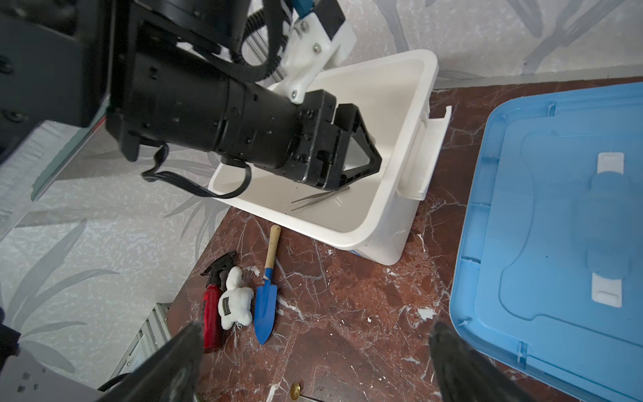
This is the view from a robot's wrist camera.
<question>Camera distance of the point at (x=49, y=353)? Answer in cm. Round it. Number only.</question>
<answer>51</answer>
<question>Is the point at (x=227, y=134) nearer the camera than the point at (x=405, y=134), or is it the reverse?</question>
<answer>point at (x=227, y=134)</answer>
<question>which one closer to camera, the point at (x=78, y=39) or the point at (x=221, y=120)?</question>
<answer>point at (x=78, y=39)</answer>
<question>depth from camera for the point at (x=185, y=131)
Answer in cm. Round it. Number only.</question>
<answer>14</answer>
<question>How far is the point at (x=77, y=330) from me, looking through this camera? Answer in cm. Round it. Number only.</question>
<answer>54</answer>
<question>How far from the point at (x=78, y=39) is the point at (x=185, y=131)? Answer in cm. Round it. Number only.</question>
<answer>5</answer>
